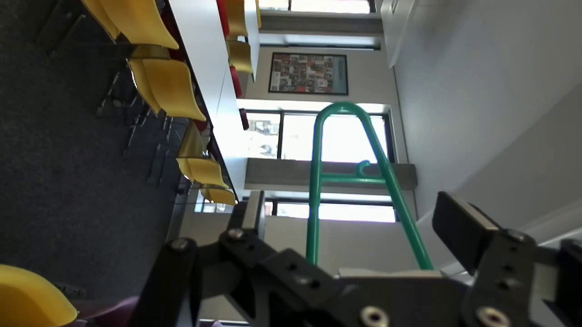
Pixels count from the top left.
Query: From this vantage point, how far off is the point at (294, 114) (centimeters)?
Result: 499.7 centimeters.
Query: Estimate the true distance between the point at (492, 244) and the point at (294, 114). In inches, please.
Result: 194.6 inches.
